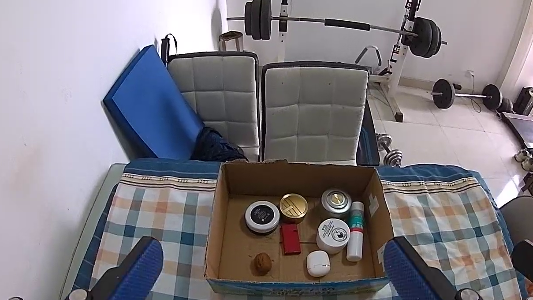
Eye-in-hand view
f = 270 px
dist the gold-lidded round tin at pixel (293, 208) to the black-lidded round jar at pixel (262, 217) in inches?
Roughly 2.8 in

How wide is the white-lidded round jar at pixel (333, 235) from the gripper's point of view in inches?
Roughly 2.7 in

Which one is farther, camera-wise: the white rounded plastic case or the gold-lidded round tin at pixel (293, 208)?
The gold-lidded round tin

What is the distance between the small brown walnut at pixel (262, 263) and the white rounded plastic case at pixel (317, 264), measured point to point in inches?
Roughly 4.2 in

